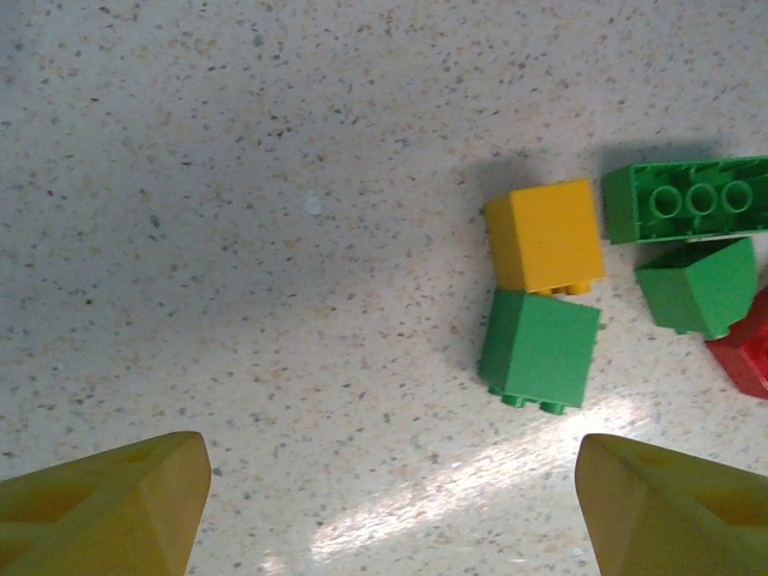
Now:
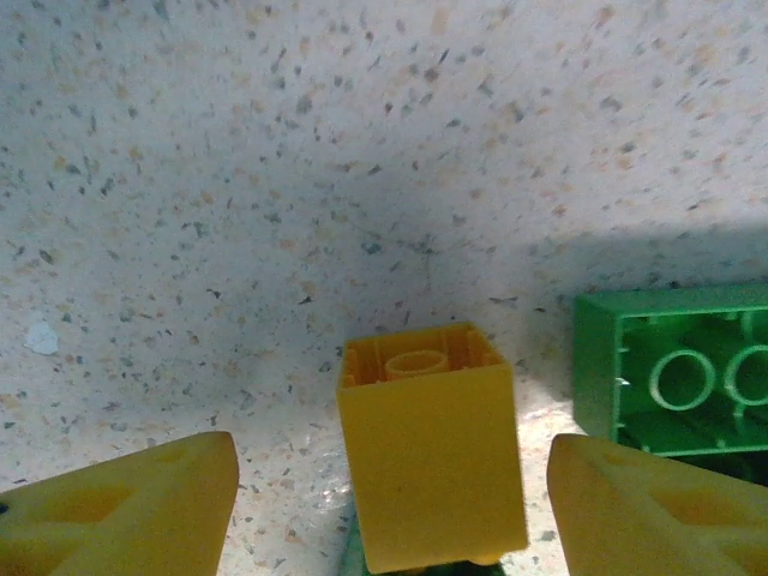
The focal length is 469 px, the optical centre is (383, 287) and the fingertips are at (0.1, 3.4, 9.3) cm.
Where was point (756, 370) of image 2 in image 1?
[700, 196]
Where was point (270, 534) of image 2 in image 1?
[441, 328]
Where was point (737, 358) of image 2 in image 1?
[690, 190]
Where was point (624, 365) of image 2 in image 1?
[637, 192]
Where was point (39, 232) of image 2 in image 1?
[316, 144]
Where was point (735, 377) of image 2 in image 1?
[691, 200]
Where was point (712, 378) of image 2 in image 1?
[680, 201]
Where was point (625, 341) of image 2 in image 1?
[637, 179]
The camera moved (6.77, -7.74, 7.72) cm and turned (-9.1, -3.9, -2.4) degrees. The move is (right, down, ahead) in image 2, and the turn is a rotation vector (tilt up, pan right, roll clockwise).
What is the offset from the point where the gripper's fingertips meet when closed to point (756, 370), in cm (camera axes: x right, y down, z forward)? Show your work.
Match in image 1: (700, 196)
Lens distortion: small
Without the rotation = (700, 196) rotated by (9.1, 3.9, 2.4) degrees = (770, 124)
Shift in y = 124 - 370 = -246 px
Pixels from centre = 124 - 287 = -163 px
Depth = (focal length * move down - pixels from centre * move ahead) / shift = (469 * (-7.74) - (-163) * 7.72) / (-246) = (-3630.06 - (-1258.36)) / (-246) = -2371.7 / (-246) = 9.6 cm
Right of the camera = (x - centre x) * depth / focal length = (756 - 383) * 9.6 / 469 = 7.6 cm
Down from the camera = (y - centre y) * depth / focal length = (370 - 287) * 9.6 / 469 = 1.7 cm
From the fingertips = (right, down, depth) - fingertips = (7.6, 1.7, 9.6) - (0.1, 3.4, 9.3) = (7.5, -1.7, 0.3) cm
Would closing now pinch that exact spot? no
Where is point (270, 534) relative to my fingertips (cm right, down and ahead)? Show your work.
Match in image 1: (441, 328)
Lens distortion: small
Without the rotation = (441, 328) rotated by (9.1, 3.9, 2.4) degrees = (473, 256)
Shift in y = 256 - 534 = -278 px
Pixels from centre = 256 - 287 = -31 px
Depth = (focal length * move down - pixels from centre * move ahead) / shift = (469 * (-7.74) - (-31) * 7.72) / (-278) = (-3630.06 - (-239.32)) / (-278) = -3390.74 / (-278) = 12.2 cm
Right of the camera = (x - centre x) * depth / focal length = (270 - 383) * 12.2 / 469 = -2.9 cm
Down from the camera = (y - centre y) * depth / focal length = (534 - 287) * 12.2 / 469 = 6.4 cm
From the fingertips = (right, down, depth) - fingertips = (-2.9, 6.4, 12.2) - (0.1, 3.4, 9.3) = (-3.0, 3.0, 2.9) cm
Would closing now pinch that exact spot? no
